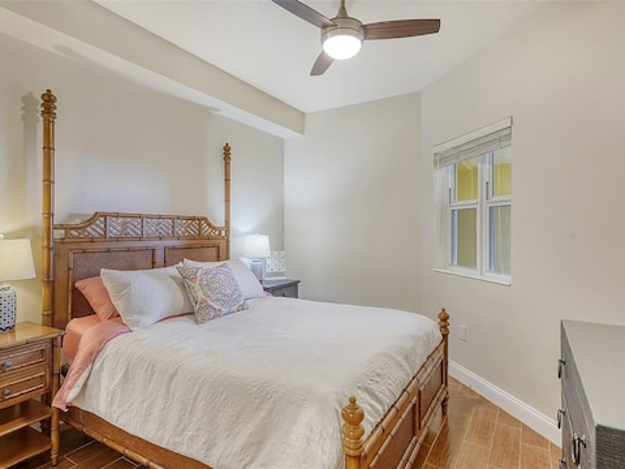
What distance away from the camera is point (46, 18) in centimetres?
221

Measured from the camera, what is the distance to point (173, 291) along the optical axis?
2.53m

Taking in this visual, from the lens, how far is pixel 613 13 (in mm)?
1985

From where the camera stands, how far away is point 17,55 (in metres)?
2.37

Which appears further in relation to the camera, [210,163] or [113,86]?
[210,163]

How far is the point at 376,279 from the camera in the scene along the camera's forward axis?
4.09 metres

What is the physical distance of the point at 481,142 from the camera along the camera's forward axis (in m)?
3.01

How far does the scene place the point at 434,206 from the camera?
11.8 ft

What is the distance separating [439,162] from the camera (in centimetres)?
354

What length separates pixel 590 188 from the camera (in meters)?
2.12

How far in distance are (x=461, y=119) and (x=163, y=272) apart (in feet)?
9.12

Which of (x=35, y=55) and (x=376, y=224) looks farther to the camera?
(x=376, y=224)

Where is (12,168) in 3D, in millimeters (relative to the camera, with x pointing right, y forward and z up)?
(-1926, 2365, 422)

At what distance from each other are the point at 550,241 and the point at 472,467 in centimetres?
147

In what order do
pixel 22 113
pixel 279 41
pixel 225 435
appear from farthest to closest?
pixel 279 41 → pixel 22 113 → pixel 225 435

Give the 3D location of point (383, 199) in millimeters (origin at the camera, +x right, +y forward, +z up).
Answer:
(787, 4012, 382)

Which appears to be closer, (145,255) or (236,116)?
(145,255)

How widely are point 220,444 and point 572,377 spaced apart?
1367 mm

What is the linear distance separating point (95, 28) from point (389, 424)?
2960 millimetres

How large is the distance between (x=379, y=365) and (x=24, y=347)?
1907 mm

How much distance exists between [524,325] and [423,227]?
4.62ft

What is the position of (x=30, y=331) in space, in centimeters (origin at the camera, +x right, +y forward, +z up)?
(-165, 215, -57)

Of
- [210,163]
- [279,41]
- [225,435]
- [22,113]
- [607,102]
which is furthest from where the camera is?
[210,163]
